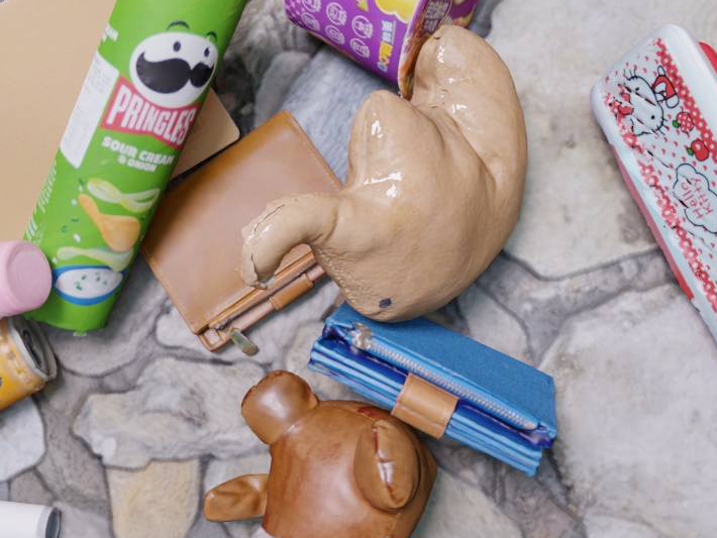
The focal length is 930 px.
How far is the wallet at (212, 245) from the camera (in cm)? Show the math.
Edge pixels: (162, 288), (335, 174)
Real size ≈ 13.1 cm
Size in pixels = √((335 - 162)² + (288 - 174)²) = 207 px
Depth = focal length × real size / size in pixels = 930 × 13.1 / 207 = 58.9 cm
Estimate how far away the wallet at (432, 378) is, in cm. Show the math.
Edge pixels: (323, 329), (557, 435)
Real size ≈ 14.5 cm
Size in pixels = √((557 - 323)² + (435 - 329)²) = 257 px
Depth = focal length × real size / size in pixels = 930 × 14.5 / 257 = 52.5 cm
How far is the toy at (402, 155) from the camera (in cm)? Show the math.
Edge pixels: (483, 38), (250, 285)
Real size ≈ 18.5 cm
Size in pixels = √((483 - 250)² + (285 - 38)²) = 340 px
Depth = focal length × real size / size in pixels = 930 × 18.5 / 340 = 50.6 cm
